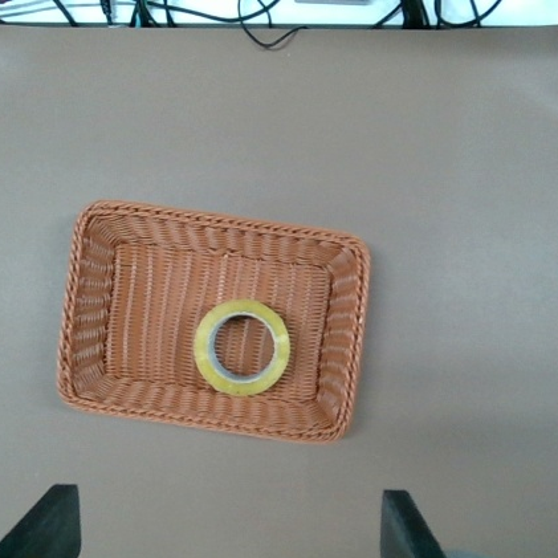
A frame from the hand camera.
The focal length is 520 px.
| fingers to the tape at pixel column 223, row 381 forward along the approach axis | 434 mm. |
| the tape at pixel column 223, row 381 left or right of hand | Left. |
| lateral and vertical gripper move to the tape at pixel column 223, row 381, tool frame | Left 38 mm, down 43 mm. |
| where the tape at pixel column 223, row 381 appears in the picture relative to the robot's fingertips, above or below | Above. |
